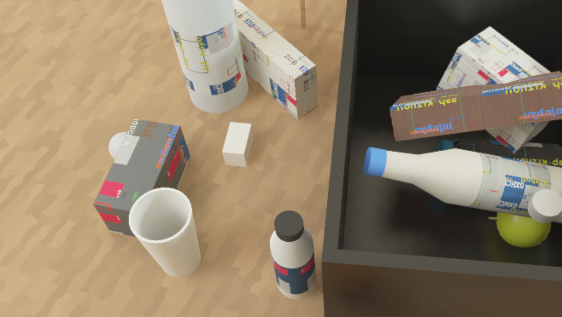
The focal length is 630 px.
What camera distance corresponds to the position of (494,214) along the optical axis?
78.9cm

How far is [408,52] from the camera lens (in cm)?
88.7

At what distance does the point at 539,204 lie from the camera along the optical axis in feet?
2.100

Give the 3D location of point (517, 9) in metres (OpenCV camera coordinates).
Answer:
(0.299, -0.189, 0.802)

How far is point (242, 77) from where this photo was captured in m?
0.899

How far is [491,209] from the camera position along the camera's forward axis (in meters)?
0.680

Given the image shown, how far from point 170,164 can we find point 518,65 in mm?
441

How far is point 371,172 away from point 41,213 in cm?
45.6

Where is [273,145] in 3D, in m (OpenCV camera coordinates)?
(-0.010, -0.019, 0.880)

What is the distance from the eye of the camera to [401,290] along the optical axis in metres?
0.618

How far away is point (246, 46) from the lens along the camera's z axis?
901 millimetres

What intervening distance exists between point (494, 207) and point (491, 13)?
0.914ft

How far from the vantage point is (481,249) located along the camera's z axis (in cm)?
76.3

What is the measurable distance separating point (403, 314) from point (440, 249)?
13.1cm

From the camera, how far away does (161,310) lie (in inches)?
29.62

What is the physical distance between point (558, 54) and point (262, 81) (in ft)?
1.341

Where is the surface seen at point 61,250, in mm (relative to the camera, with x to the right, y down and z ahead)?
(-283, 118, 810)
